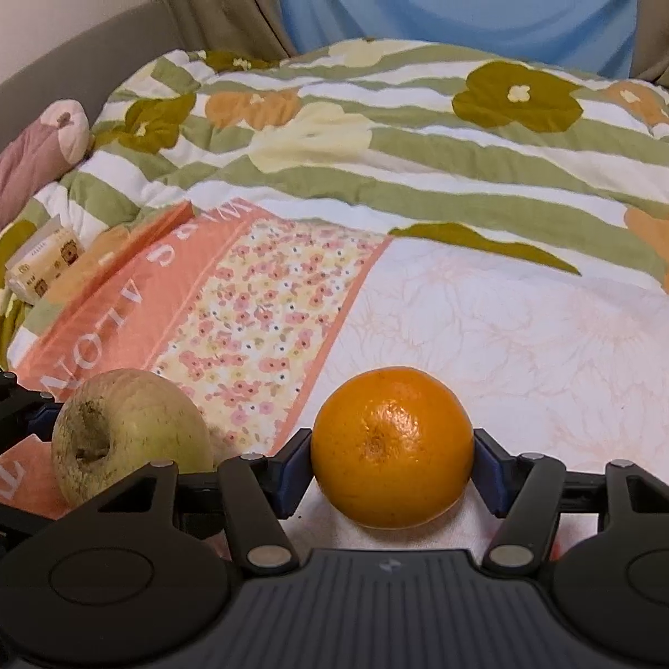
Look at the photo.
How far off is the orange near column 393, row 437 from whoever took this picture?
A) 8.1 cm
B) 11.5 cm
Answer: B
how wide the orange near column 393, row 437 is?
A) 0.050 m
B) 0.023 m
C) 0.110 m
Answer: A
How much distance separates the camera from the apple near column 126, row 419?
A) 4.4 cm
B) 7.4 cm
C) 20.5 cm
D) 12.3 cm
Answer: D
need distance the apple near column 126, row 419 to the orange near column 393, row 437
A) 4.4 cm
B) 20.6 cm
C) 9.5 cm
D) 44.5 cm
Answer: C
